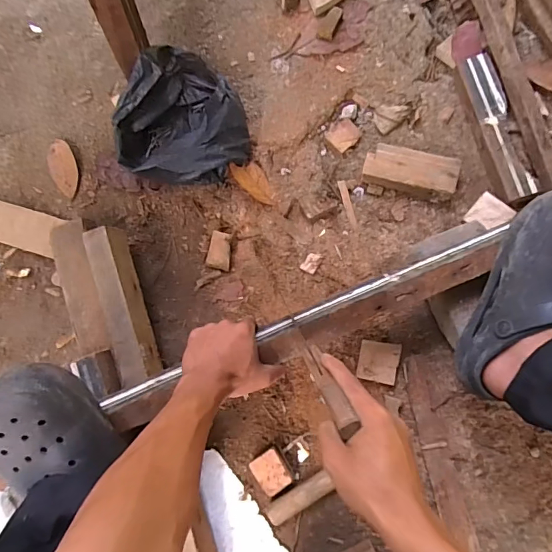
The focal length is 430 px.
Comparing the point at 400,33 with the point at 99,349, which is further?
the point at 400,33

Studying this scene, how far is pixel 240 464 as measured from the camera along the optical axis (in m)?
0.652

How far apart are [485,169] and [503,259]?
22.2 cm

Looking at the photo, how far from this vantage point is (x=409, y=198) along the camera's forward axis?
2.292ft

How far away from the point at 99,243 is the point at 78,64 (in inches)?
14.20

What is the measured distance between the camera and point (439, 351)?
654 mm

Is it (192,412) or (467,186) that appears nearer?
(192,412)

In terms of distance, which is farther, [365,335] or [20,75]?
[20,75]

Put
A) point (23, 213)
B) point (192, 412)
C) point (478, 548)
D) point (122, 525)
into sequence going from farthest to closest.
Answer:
point (23, 213)
point (478, 548)
point (192, 412)
point (122, 525)

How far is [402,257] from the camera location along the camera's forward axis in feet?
2.233

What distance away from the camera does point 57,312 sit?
0.682m

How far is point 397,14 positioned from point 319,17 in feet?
0.443

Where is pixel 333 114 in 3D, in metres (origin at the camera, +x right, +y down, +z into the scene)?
(0.098, -0.274, 0.734)

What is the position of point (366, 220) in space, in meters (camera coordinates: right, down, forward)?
(0.147, -0.090, 0.702)

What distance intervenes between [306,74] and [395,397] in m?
0.545

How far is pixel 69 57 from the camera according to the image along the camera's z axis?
0.750 meters

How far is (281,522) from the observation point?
2.012 feet

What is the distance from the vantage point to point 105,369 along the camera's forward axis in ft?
1.937

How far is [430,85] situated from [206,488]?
2.419 feet

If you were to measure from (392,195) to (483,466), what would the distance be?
42.9 cm

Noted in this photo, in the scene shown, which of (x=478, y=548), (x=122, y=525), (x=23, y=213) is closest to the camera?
(x=122, y=525)

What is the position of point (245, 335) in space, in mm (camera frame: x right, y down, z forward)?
(-37, 71, 521)

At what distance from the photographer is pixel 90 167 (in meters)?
0.712
